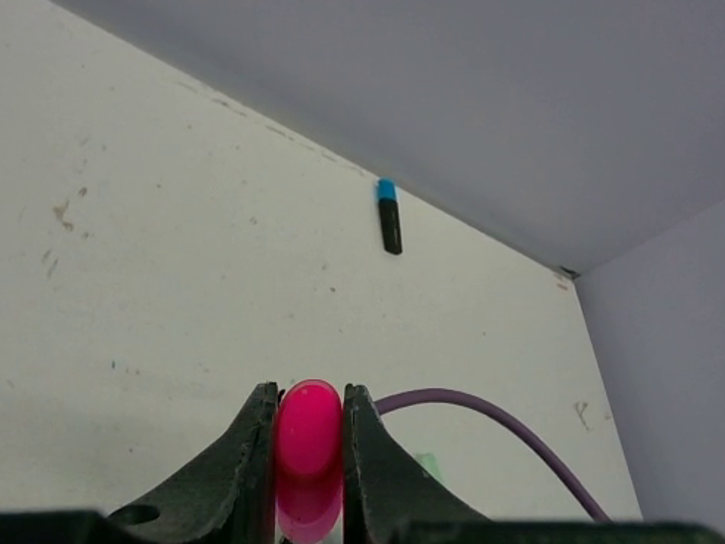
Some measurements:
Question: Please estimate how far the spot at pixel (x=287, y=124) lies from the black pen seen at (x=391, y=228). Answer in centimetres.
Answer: 19 centimetres

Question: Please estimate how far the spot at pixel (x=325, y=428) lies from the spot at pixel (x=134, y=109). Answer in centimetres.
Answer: 51 centimetres

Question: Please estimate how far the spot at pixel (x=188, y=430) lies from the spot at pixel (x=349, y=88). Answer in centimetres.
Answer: 45 centimetres

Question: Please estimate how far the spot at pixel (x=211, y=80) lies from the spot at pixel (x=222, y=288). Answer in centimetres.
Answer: 28 centimetres

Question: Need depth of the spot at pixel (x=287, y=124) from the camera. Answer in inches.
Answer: 29 inches

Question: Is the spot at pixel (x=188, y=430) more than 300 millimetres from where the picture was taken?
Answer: yes

